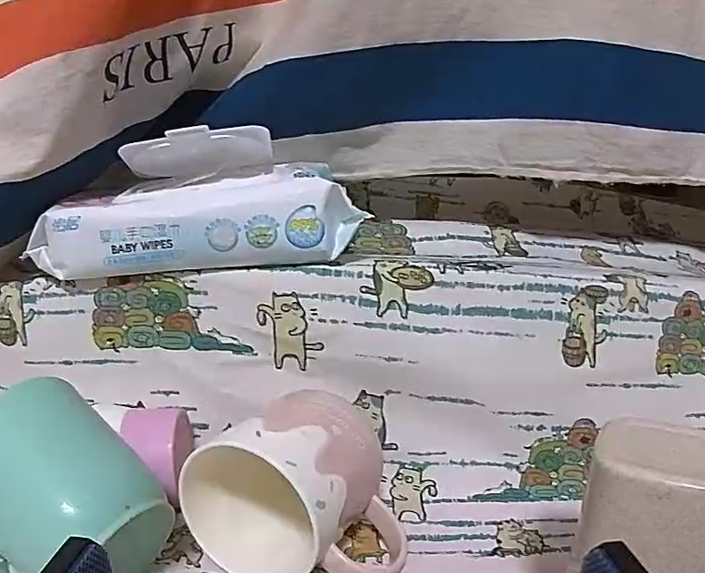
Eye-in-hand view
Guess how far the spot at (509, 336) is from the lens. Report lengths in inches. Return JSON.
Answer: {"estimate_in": 14.0}
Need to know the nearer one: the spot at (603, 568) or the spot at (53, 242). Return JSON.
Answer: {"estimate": "spot at (603, 568)"}
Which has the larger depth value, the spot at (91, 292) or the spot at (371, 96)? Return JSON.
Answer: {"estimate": "spot at (371, 96)"}
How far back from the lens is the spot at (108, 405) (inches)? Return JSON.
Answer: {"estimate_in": 13.3}
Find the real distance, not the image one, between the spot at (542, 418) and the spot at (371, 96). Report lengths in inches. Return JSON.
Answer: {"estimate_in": 10.4}
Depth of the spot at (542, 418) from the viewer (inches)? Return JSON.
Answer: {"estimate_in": 14.2}
